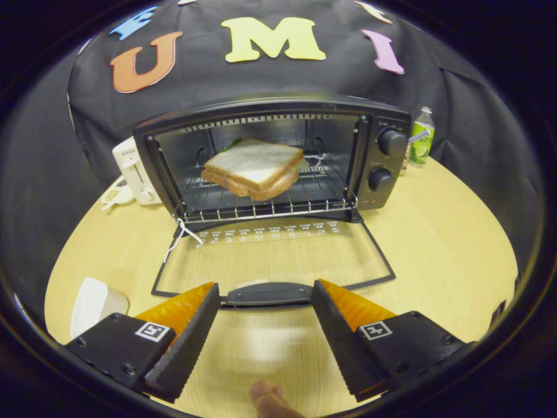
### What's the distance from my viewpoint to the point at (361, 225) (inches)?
around 11.0 in

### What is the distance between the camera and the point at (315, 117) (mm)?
around 154 mm

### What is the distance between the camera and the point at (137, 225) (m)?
around 0.285 m

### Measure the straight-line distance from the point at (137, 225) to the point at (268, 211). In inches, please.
around 10.0 in

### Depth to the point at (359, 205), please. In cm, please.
around 25.3 cm

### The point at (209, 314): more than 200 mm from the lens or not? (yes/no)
no

